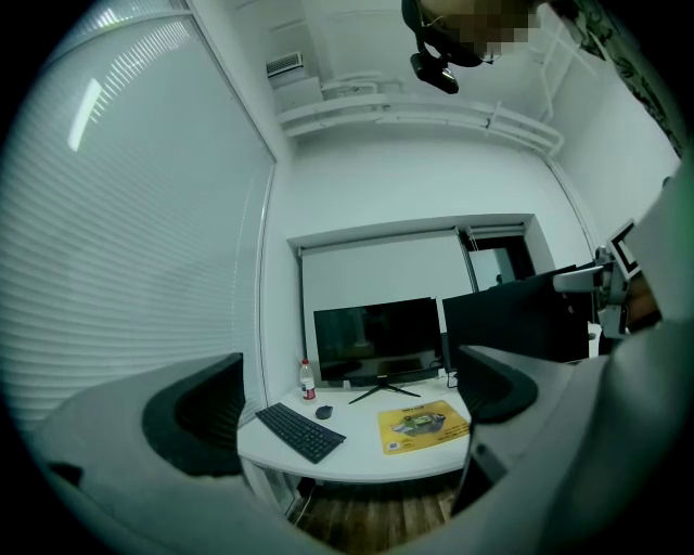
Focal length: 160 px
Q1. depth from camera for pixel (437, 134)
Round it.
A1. 4 feet.

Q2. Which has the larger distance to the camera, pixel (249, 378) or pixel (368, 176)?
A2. Pixel (368, 176).

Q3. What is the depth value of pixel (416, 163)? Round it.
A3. 4 feet.

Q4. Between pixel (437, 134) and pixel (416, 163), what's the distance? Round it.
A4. 2 feet.

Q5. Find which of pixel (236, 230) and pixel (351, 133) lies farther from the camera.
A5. Pixel (351, 133).

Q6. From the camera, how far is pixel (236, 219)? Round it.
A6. 2 feet.

